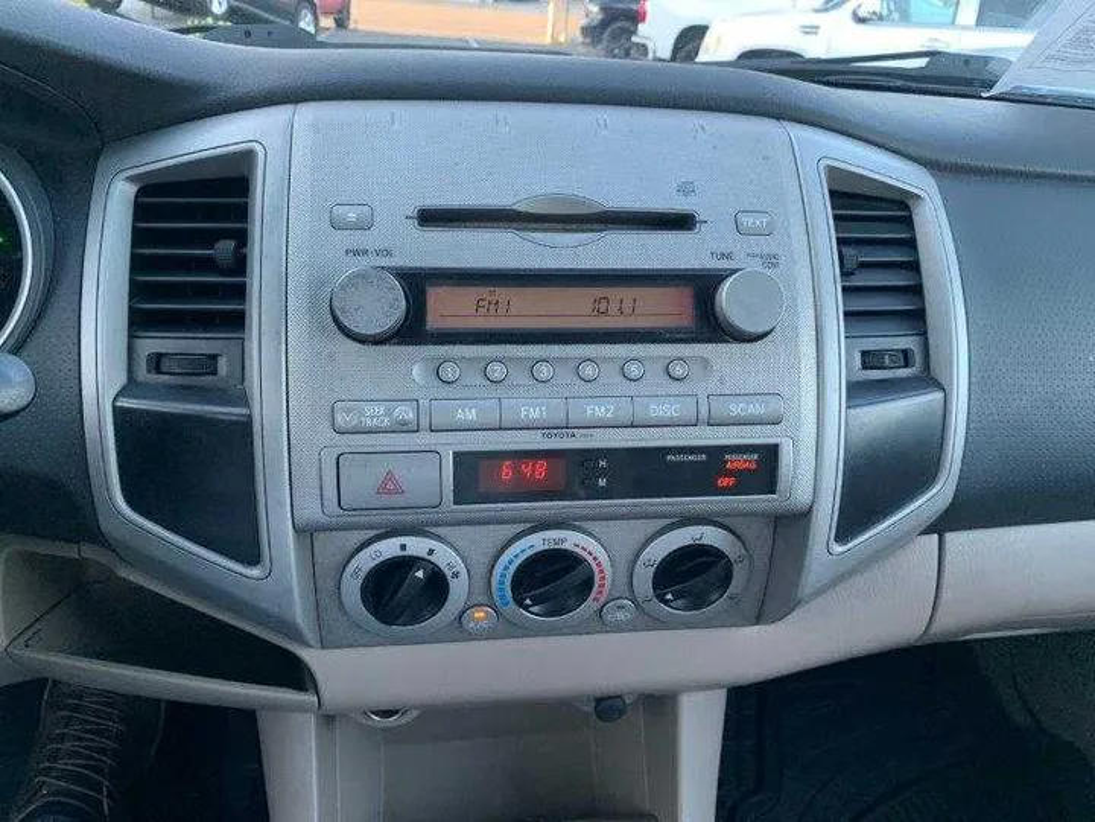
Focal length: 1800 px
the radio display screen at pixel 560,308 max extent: 12cm
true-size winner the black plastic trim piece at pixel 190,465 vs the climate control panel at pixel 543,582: the climate control panel
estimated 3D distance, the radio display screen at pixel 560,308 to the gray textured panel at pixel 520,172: 7cm
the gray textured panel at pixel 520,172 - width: 24cm
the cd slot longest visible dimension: 13cm
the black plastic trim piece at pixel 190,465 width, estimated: 7cm
